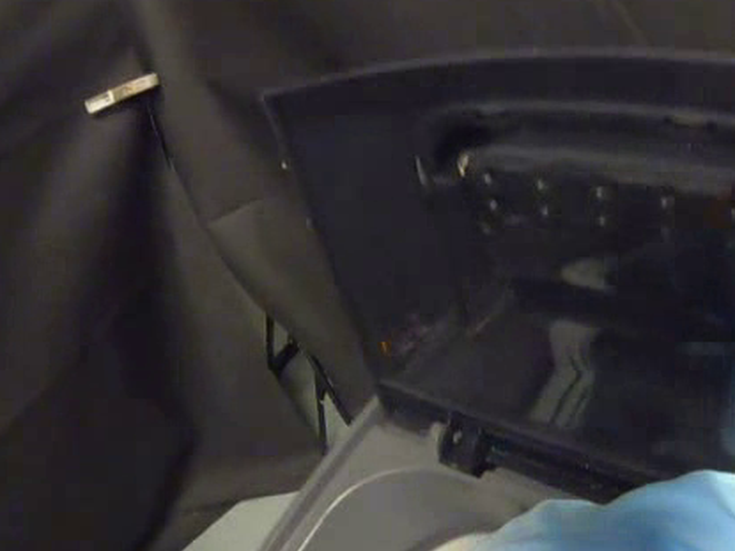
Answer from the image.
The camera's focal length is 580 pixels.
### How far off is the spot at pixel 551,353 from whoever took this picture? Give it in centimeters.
22.4 cm

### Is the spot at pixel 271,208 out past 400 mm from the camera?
yep

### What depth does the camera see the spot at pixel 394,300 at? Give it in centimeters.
27.5 cm

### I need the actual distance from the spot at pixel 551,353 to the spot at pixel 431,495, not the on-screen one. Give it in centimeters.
15.6 cm

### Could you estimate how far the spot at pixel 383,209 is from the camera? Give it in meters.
0.238 m

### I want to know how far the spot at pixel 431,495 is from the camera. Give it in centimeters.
32.4 cm

